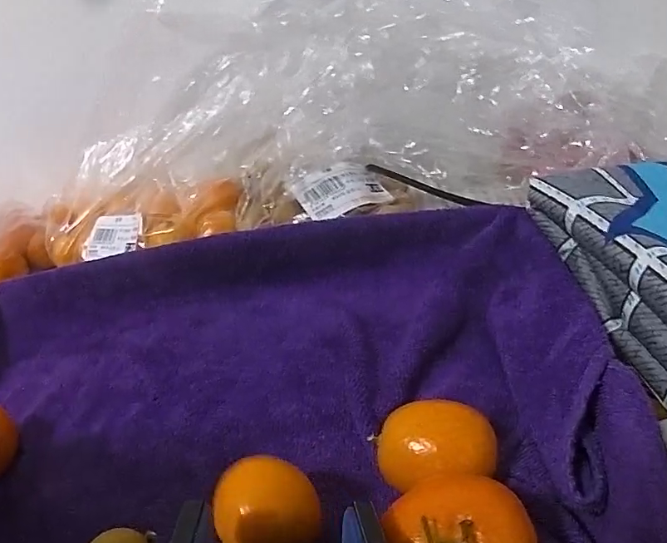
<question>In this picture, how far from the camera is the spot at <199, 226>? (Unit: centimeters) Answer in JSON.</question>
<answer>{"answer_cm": 32.0}</answer>
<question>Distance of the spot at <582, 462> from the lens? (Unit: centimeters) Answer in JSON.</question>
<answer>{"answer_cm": 13.0}</answer>
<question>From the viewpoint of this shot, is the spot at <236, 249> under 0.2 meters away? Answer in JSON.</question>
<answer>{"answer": false}</answer>
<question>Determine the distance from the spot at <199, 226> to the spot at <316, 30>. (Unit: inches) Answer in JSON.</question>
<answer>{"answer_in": 6.8}</answer>
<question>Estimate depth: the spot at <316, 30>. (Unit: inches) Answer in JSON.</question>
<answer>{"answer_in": 13.9}</answer>
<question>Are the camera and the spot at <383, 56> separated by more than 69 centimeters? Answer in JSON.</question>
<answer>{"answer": false}</answer>
